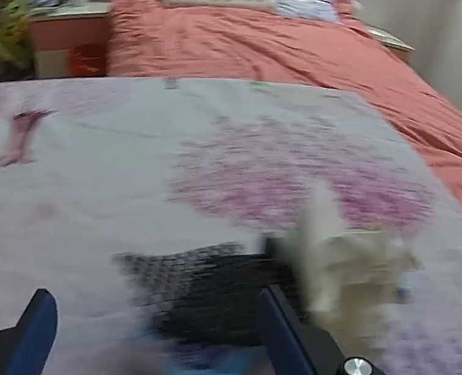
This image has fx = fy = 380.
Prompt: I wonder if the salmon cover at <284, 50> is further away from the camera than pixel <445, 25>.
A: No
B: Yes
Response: A

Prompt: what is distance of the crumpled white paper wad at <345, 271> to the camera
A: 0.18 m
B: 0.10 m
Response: A

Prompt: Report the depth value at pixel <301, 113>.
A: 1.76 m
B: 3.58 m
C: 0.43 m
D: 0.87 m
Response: C

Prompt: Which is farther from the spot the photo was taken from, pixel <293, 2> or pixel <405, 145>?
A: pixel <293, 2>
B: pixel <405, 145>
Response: A

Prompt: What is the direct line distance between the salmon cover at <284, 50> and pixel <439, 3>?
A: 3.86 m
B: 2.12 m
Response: B

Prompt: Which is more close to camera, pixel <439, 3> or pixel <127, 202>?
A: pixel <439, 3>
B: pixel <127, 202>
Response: B

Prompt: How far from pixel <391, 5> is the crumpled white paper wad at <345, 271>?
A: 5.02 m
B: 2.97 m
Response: B

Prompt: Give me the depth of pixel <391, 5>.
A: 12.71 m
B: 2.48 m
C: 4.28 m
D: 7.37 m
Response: B

